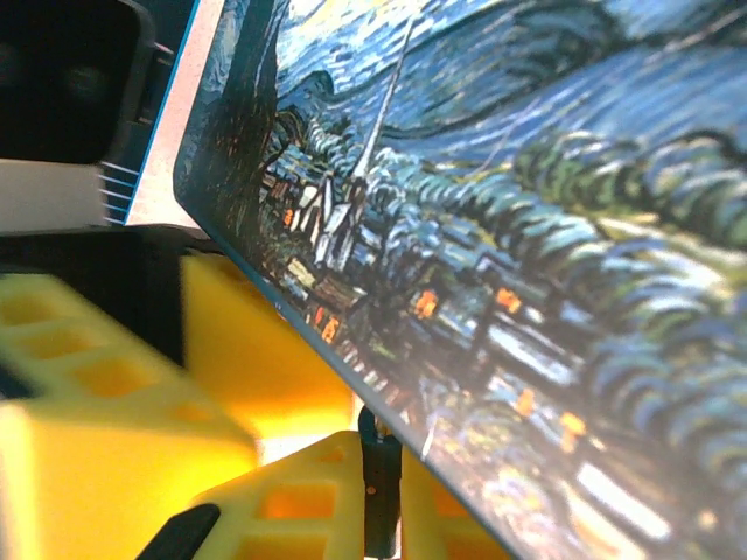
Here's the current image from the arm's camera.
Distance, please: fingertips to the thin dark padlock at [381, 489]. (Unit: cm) 1.3
